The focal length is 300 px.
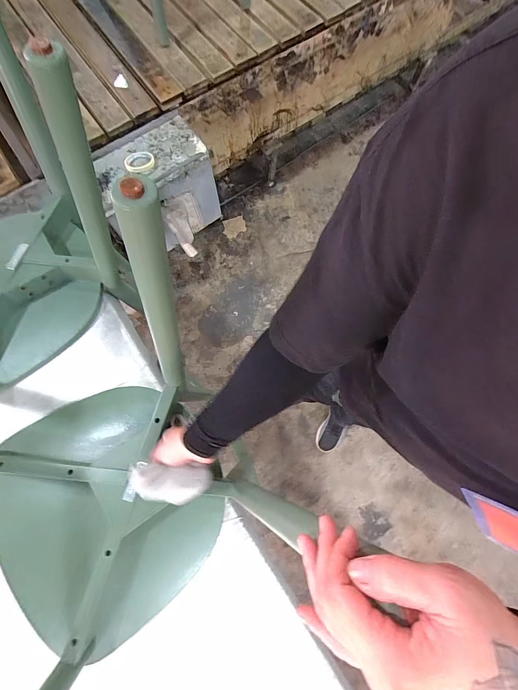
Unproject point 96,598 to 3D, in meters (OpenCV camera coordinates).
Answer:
(-0.276, 0.431, 0.508)

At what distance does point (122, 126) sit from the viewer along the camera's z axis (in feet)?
3.22

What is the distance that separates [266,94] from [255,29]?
185 mm

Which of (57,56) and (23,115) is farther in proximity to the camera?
(23,115)

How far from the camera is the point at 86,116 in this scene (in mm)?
958

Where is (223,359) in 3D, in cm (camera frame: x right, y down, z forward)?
(-16.1, 6.7, 135.8)

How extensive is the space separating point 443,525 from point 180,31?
7.010 ft

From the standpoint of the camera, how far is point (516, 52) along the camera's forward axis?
0.397 feet

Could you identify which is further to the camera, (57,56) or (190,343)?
(190,343)

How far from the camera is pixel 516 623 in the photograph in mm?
172

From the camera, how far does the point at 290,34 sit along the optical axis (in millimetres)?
1114

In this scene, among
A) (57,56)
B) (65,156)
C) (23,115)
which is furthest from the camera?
(23,115)

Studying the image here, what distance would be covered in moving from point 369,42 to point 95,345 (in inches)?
66.38

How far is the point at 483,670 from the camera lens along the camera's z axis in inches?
5.97

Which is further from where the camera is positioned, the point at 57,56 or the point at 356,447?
the point at 356,447

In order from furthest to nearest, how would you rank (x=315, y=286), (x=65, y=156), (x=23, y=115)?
1. (x=23, y=115)
2. (x=65, y=156)
3. (x=315, y=286)

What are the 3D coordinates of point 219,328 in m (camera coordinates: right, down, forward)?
(-0.187, -0.079, 1.416)

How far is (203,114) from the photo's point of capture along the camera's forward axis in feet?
3.63

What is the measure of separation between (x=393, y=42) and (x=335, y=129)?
0.41 metres

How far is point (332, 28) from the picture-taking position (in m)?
1.17

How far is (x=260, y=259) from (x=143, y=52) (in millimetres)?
860

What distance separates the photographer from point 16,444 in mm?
585

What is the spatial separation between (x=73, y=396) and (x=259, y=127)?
129.2 centimetres
